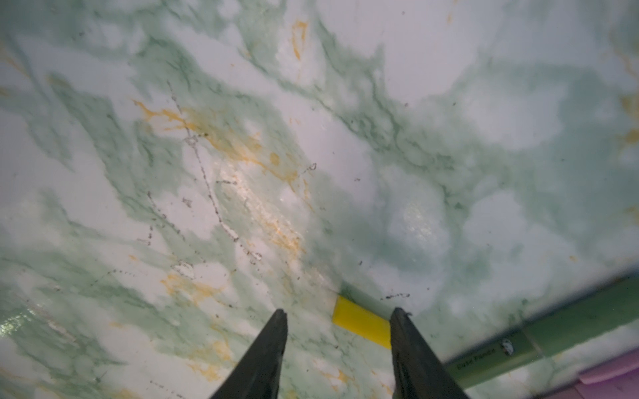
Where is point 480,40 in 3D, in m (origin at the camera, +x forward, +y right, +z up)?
(0.081, 0.052, 0.053)

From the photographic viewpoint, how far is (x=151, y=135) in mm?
99

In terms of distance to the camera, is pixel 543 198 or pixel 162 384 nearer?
pixel 543 198

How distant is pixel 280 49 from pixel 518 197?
0.114 metres

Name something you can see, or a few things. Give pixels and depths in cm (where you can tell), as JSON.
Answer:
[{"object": "yellow pen cap", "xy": [359, 324], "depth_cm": 11.4}, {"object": "pink pen", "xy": [619, 371]}, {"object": "dark green pen", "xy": [570, 328], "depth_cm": 10.2}]

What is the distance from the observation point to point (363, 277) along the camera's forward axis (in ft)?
0.370

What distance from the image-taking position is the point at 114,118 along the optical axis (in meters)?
0.099

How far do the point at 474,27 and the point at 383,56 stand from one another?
0.033 m

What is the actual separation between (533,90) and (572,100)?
0.051ft

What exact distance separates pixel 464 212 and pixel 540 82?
0.053 metres

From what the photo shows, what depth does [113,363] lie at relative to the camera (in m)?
0.144

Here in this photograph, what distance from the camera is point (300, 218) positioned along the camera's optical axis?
0.348ft

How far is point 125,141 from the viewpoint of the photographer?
10.1cm

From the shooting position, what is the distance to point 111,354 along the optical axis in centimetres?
14.1

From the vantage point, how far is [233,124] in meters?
0.096

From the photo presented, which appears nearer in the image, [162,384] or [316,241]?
[316,241]

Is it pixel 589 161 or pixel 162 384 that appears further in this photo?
pixel 162 384

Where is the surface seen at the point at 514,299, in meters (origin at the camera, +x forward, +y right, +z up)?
(0.111, 0.087, -0.050)
